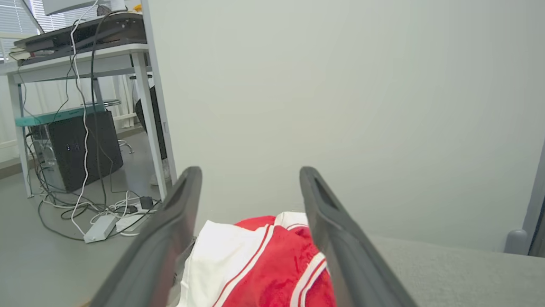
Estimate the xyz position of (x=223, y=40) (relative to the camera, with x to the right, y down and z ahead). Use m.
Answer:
(-0.135, -0.311, 0.734)

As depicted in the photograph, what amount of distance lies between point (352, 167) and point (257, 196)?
1.011ft

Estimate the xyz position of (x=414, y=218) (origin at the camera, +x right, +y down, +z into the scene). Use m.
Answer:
(0.390, 0.178, 0.712)

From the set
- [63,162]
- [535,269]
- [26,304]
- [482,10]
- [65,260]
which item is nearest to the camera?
[535,269]

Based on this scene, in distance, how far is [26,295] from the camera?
2.582ft

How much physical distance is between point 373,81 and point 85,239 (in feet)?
4.175

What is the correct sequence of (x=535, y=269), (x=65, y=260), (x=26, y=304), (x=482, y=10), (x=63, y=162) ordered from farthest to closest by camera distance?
(x=63, y=162) > (x=65, y=260) > (x=26, y=304) > (x=482, y=10) > (x=535, y=269)

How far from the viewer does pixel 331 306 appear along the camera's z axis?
22.9cm

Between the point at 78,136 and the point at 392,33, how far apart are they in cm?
186.1

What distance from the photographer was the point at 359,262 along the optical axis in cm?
6.8

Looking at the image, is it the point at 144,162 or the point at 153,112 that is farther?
the point at 144,162

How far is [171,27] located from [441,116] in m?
0.757

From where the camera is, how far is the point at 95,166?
5.794 ft

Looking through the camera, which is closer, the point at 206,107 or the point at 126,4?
the point at 206,107

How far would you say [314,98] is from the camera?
0.711 m

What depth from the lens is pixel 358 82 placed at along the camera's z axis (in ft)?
2.195

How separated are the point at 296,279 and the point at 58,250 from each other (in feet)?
4.123

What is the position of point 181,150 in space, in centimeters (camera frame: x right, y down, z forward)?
(-31.2, -1.2, 87.9)

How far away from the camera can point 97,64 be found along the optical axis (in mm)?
1003

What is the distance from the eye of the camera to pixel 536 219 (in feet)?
2.062

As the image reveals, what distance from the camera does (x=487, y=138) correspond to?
0.614 m

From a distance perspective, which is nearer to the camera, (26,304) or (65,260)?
(26,304)

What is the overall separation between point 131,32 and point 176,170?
53.4 centimetres
